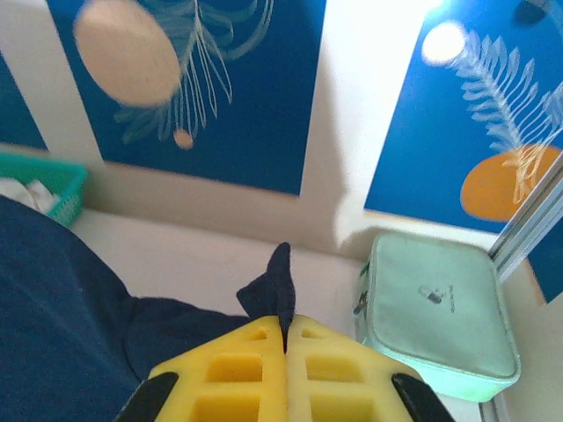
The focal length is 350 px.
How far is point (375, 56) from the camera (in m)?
0.472
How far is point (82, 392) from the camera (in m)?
0.266
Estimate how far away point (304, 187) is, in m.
0.652
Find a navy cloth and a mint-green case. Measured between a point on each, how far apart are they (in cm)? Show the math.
Navy cloth: pixel (81, 342), depth ≈ 27.6 cm
Mint-green case: pixel (431, 311), depth ≈ 55.7 cm
Offset across the image ≈ 41.0 cm
Depth offset = 55.7 - 27.6 = 28.1 cm
Straight-line distance = √(offset across the image² + depth offset²) = √(41.0² + 28.1²) = 49.7 cm
